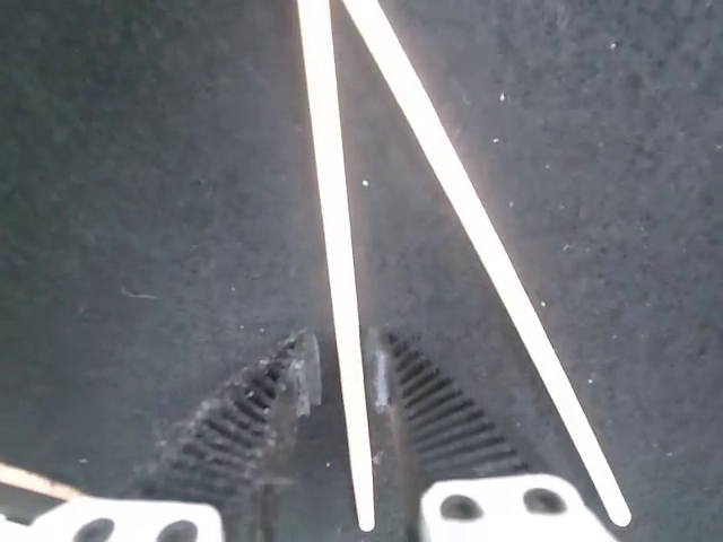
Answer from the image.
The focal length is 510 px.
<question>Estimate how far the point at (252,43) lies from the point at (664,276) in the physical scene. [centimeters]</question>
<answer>around 11.8cm</answer>
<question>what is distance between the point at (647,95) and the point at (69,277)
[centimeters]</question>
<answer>around 13.8cm</answer>
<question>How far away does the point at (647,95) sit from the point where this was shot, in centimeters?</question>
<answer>around 11.8cm</answer>
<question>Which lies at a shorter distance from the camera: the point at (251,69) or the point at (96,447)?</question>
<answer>the point at (251,69)</answer>
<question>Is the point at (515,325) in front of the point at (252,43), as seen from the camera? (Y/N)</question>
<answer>N</answer>
